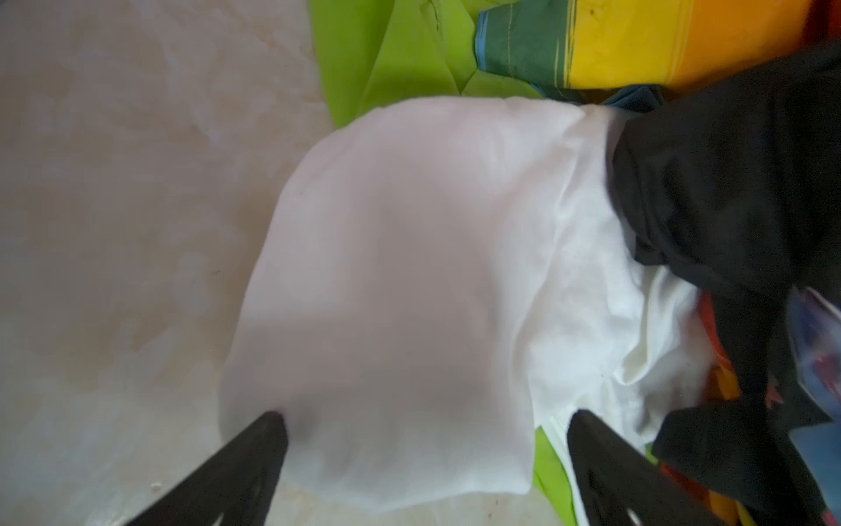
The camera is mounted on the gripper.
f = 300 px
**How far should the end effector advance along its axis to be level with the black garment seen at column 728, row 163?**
7.4 centimeters

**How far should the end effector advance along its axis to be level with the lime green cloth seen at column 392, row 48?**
11.0 centimeters

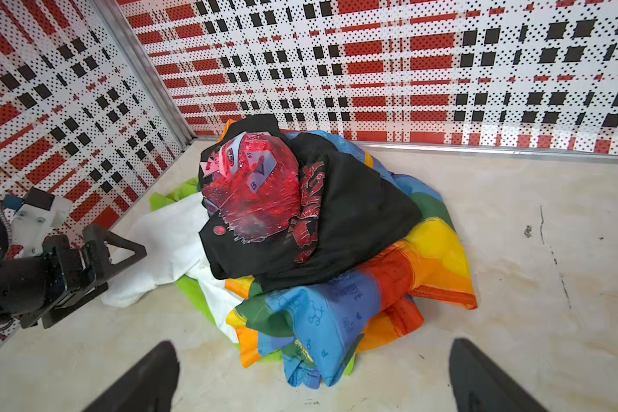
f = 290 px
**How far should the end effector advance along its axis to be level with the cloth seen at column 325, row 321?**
12.6 centimeters

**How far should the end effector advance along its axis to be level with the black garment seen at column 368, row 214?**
21.6 centimeters

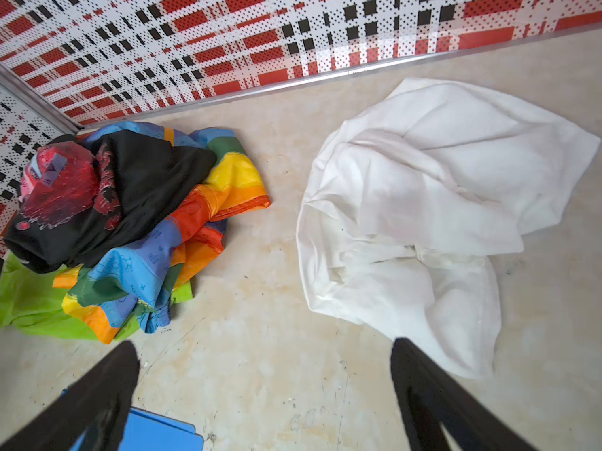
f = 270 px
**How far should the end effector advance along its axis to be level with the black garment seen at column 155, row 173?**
28.0 centimeters

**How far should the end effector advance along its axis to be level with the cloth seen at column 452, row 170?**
21.1 centimeters

